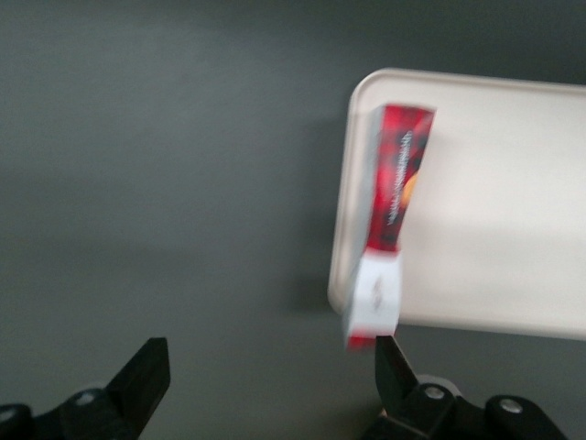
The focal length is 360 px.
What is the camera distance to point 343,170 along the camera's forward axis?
39.4cm

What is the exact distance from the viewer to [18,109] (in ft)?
1.280

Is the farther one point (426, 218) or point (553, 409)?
point (553, 409)

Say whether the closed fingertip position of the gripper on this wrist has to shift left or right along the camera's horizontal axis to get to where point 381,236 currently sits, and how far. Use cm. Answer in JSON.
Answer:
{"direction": "right", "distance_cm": 10.3}

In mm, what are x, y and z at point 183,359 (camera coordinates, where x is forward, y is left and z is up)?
(454, 144, -173)

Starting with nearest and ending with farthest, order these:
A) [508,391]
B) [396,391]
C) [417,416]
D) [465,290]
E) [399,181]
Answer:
[417,416] < [396,391] < [399,181] < [465,290] < [508,391]

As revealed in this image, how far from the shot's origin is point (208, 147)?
0.394 metres

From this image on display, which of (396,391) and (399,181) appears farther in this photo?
(399,181)

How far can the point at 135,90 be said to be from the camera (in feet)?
1.256

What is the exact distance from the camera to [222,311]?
0.437m

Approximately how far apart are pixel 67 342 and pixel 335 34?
0.491m

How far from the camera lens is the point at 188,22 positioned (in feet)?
1.202

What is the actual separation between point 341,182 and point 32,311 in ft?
1.365

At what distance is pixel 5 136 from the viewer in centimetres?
39.7

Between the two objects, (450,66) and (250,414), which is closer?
(450,66)

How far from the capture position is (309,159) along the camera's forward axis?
394 mm

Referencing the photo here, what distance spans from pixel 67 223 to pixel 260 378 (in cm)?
30.3

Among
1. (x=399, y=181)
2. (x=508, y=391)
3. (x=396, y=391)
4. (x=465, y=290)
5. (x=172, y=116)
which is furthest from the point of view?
(x=508, y=391)

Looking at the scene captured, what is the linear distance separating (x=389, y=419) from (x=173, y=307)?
397 mm

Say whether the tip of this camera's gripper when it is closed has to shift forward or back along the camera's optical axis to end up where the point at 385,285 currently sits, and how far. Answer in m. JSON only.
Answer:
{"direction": "forward", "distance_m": 0.214}

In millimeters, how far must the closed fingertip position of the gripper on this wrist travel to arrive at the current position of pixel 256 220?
256

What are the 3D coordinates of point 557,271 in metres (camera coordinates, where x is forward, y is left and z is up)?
(0.414, -0.307, -0.055)

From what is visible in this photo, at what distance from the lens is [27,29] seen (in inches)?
14.65

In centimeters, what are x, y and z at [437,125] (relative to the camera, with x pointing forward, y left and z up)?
(38.1, -15.3, 10.7)

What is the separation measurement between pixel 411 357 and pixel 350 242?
0.571ft

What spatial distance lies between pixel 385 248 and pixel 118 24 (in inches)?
14.40

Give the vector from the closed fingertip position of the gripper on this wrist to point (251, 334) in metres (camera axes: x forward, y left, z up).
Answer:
(0.280, 0.043, -0.084)
